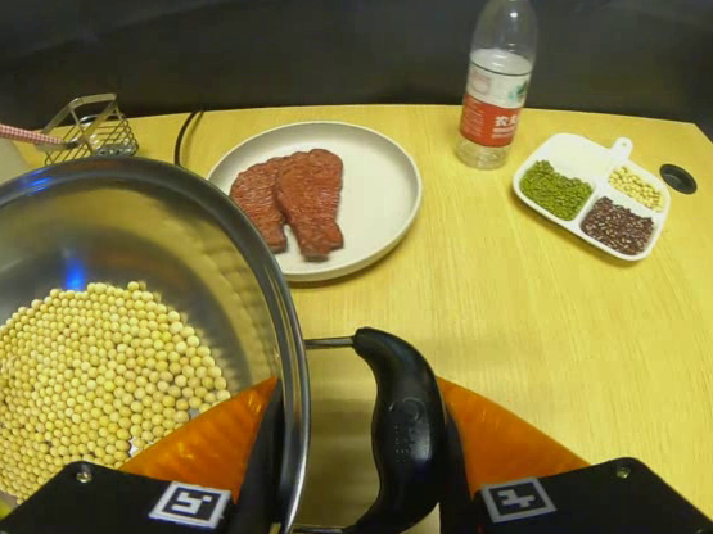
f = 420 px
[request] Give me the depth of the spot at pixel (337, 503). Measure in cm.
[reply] 23.0 centimetres.
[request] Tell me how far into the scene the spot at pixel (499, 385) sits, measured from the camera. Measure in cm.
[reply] 27.8 centimetres.
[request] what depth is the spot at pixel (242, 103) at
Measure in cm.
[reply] 50.9 centimetres.
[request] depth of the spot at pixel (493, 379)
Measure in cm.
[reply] 28.2 centimetres.
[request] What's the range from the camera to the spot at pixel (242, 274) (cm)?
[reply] 16.2 centimetres.
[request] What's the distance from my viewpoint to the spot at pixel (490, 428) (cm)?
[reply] 10.5 centimetres.
